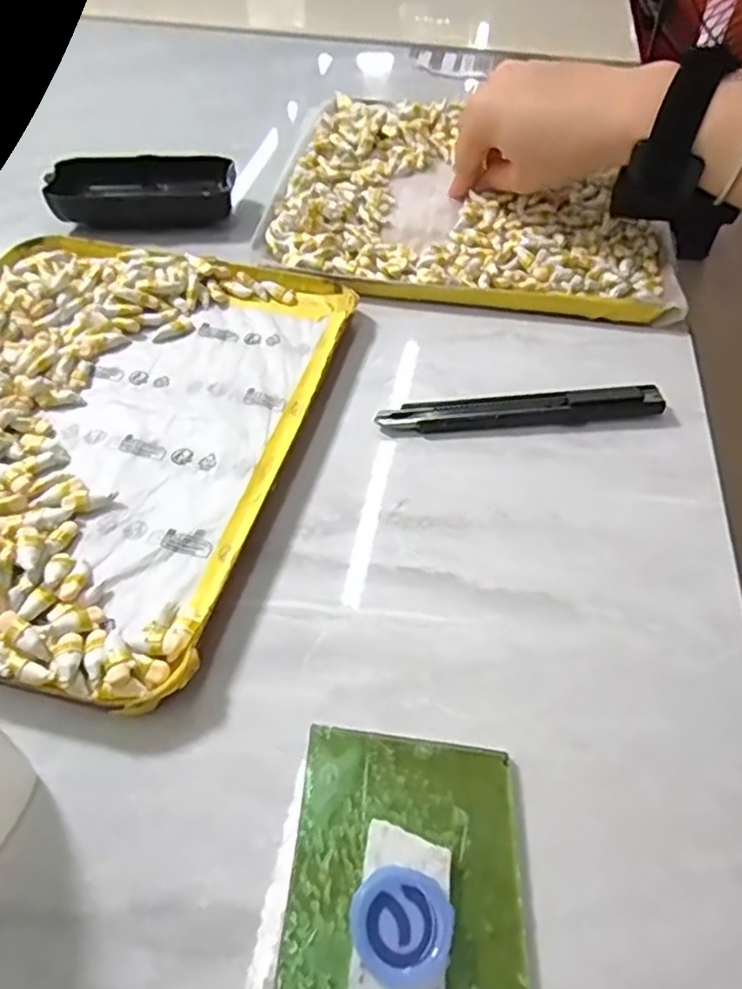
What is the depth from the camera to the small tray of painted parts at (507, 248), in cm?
42.5
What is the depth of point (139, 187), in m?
0.407
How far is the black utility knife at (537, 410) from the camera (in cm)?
30.8
